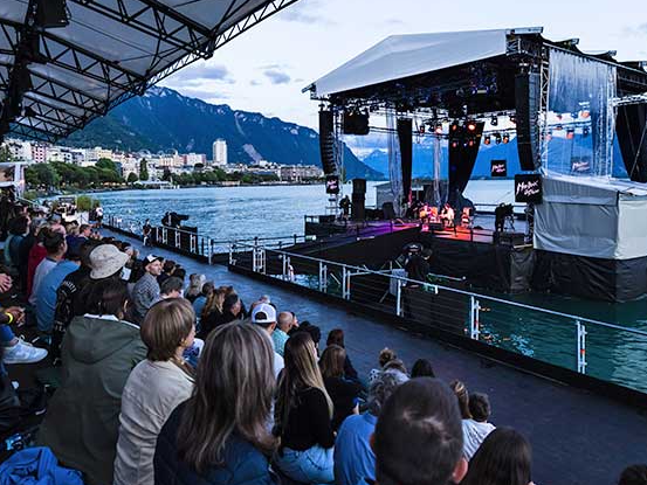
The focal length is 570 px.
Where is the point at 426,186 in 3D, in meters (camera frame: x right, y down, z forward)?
(5.65, -3.07, 31.01)

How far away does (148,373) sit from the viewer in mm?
2573

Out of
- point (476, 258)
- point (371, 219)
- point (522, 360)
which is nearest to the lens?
point (522, 360)

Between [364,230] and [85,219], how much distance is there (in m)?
10.7

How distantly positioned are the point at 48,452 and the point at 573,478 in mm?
3489

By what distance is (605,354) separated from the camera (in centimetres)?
1154

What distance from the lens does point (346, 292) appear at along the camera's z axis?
10.8 m

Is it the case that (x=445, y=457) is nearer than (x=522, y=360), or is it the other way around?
(x=445, y=457)

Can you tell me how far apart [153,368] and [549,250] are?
16.4 m

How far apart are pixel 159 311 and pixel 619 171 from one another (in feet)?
82.2

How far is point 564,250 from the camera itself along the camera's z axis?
16.6 meters

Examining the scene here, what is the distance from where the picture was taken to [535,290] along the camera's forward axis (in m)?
17.6

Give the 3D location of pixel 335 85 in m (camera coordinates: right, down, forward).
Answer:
(0.48, -6.28, 22.82)

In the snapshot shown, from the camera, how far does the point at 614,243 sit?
15.5 m

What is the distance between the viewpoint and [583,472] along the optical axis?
4.14 meters

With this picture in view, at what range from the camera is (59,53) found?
12258mm

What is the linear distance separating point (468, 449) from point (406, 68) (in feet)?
59.0

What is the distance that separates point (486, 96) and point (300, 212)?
2130 inches

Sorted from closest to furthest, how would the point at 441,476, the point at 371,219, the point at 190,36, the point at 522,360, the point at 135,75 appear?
the point at 441,476 < the point at 522,360 < the point at 190,36 < the point at 135,75 < the point at 371,219

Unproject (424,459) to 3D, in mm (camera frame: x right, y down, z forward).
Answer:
(258, 557, 1439)

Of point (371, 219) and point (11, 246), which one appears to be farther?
point (371, 219)

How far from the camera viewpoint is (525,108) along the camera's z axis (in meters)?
16.3

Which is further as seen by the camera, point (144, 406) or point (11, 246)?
point (11, 246)
